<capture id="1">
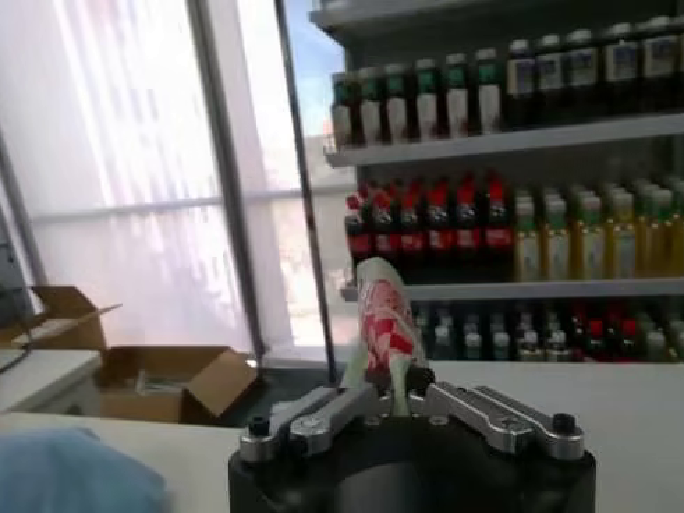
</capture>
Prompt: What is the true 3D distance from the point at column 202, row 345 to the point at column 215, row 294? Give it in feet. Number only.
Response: 0.9

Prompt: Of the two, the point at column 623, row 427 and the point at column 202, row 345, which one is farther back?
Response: point at column 202, row 345

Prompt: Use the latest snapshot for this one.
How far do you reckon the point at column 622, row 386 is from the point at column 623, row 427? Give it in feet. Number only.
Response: 0.3

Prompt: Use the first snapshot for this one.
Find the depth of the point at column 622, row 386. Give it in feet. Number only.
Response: 1.8

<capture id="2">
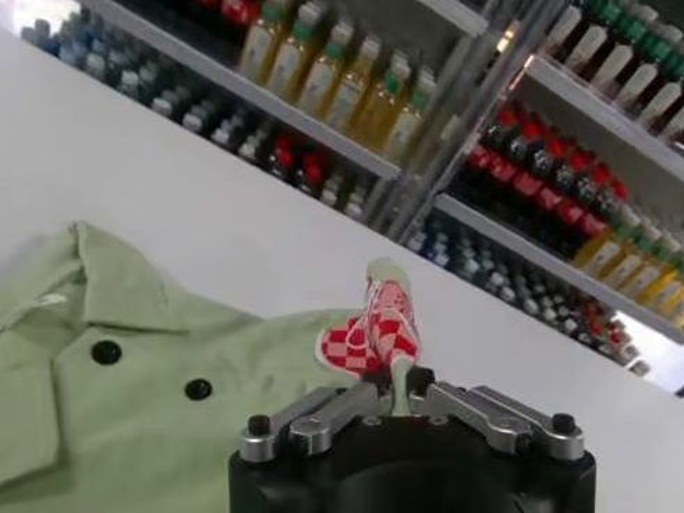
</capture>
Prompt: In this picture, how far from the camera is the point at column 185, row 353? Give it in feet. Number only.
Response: 1.1

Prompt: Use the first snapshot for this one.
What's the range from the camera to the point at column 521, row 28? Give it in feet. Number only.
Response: 4.0

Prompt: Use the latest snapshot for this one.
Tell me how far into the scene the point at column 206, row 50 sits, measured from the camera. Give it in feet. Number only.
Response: 3.3

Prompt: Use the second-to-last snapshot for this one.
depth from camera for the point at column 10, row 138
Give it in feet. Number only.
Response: 7.2

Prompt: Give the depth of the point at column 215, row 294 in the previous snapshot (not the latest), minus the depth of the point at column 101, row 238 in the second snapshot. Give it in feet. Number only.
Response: 5.9

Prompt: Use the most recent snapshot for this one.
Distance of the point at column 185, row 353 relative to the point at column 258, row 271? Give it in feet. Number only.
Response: 0.4

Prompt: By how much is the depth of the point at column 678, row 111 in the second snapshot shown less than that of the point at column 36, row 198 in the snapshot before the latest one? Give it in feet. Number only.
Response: 4.1

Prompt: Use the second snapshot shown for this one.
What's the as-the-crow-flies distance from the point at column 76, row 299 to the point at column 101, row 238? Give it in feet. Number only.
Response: 0.2

